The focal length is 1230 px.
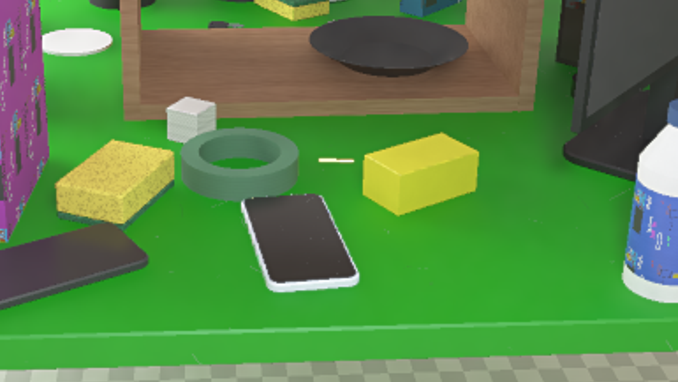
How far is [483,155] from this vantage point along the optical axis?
119.0 centimetres

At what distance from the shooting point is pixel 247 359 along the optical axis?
0.910 metres

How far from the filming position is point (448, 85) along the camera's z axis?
4.294 ft

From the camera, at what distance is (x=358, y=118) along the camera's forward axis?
126.1 centimetres

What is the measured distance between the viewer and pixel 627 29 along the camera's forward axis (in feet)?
3.298

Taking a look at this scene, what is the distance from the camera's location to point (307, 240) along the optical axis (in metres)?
1.008

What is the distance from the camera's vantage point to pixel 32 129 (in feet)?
3.527

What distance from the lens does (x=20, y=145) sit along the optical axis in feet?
3.382

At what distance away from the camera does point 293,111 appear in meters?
1.258
